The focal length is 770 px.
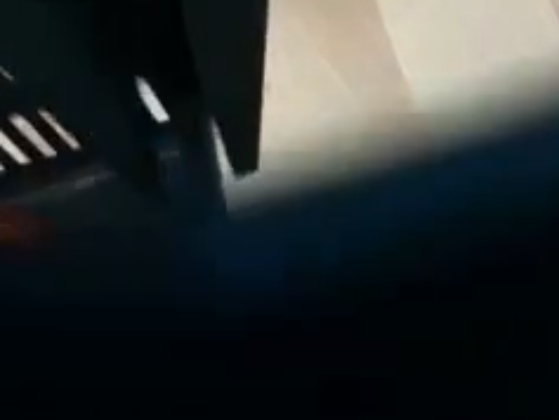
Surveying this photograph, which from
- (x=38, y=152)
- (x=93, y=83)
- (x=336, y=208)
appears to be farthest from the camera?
(x=336, y=208)

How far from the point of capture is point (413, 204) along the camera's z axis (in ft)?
0.79

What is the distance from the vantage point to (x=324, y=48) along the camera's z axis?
26.6cm

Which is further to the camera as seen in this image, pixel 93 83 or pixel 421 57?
pixel 421 57

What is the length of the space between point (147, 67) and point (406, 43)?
0.15m

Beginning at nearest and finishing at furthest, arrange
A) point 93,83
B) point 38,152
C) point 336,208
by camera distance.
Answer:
point 93,83, point 38,152, point 336,208

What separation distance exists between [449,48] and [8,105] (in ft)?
0.45

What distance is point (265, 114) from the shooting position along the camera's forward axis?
0.26 m

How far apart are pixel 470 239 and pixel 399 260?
0.02 meters

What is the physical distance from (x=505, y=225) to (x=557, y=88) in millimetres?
44

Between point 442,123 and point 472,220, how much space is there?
3.2cm

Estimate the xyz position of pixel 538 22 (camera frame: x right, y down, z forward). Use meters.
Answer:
(0.077, -0.057, 0.248)

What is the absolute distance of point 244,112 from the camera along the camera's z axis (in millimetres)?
113

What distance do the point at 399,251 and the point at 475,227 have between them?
0.02 m

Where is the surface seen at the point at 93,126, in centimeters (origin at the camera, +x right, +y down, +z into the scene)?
(-2.9, -1.3, 11.7)

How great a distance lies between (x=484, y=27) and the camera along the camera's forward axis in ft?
0.83

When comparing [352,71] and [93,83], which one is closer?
[93,83]

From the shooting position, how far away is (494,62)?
0.811 feet

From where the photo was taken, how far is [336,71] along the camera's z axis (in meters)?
0.26

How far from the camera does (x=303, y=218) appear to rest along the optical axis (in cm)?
24.7

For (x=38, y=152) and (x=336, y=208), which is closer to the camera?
(x=38, y=152)

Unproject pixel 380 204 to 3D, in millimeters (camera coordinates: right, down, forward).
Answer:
(29, -2, 242)

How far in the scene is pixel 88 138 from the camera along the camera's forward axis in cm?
12.1
